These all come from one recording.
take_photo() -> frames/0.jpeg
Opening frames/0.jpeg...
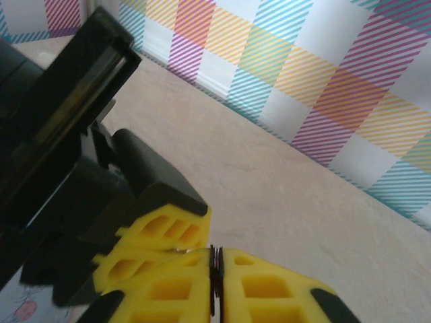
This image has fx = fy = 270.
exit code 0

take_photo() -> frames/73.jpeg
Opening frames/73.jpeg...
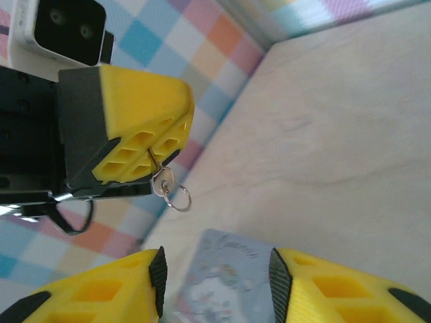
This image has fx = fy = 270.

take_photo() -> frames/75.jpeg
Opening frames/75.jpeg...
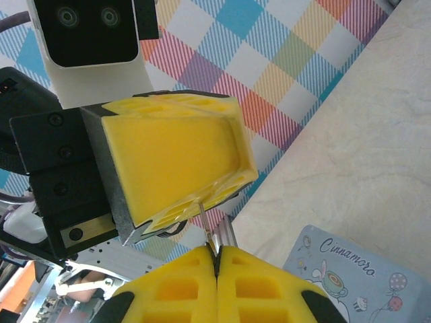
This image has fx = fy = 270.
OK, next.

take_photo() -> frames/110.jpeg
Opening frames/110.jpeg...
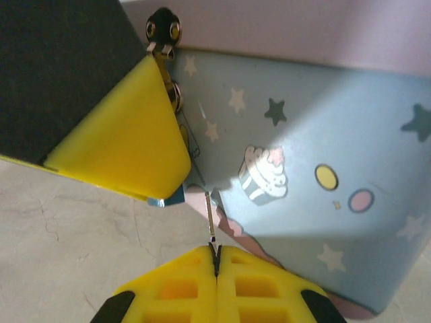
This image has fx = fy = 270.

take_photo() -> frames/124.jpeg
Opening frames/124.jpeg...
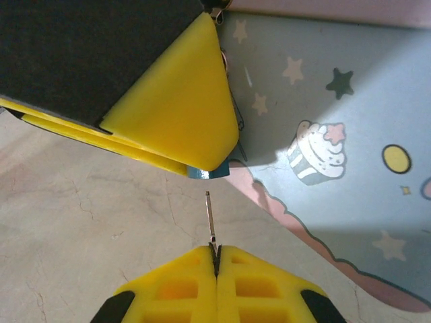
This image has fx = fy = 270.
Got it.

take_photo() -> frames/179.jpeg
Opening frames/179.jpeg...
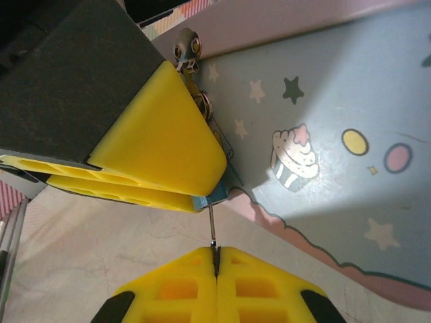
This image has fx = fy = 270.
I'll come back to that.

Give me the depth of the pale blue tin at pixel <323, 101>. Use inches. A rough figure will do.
2 in

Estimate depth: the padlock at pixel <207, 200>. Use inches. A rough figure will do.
3 in

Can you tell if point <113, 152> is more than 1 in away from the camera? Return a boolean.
true

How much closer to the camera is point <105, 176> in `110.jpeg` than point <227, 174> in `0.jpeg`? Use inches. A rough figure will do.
15 in

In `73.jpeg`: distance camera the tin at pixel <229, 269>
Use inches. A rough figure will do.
13 in

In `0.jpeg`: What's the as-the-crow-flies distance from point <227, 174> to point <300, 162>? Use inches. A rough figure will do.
6 in

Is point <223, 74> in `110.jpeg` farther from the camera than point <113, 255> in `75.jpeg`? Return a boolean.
false

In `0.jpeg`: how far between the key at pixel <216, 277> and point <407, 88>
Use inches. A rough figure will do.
19 in

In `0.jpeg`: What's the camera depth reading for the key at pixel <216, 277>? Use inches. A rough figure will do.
3 in

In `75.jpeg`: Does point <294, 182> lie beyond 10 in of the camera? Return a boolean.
true

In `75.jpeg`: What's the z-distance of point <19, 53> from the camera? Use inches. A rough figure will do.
24 in

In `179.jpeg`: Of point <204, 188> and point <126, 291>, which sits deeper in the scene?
point <204, 188>

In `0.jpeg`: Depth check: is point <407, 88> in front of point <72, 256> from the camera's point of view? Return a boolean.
false

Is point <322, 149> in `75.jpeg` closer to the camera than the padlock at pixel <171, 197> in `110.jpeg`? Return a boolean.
false

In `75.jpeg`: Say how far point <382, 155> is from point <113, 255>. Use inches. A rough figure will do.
19 in

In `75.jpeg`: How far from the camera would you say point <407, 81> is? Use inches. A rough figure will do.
18 in

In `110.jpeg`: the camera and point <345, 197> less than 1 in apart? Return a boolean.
false

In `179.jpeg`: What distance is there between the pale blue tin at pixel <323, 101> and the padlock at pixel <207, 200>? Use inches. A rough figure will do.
2 in

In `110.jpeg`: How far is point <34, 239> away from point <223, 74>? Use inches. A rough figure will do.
10 in

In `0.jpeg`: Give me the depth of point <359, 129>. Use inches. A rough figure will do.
19 in

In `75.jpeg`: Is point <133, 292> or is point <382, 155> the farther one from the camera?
point <382, 155>

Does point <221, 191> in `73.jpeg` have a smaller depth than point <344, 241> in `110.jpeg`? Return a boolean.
false

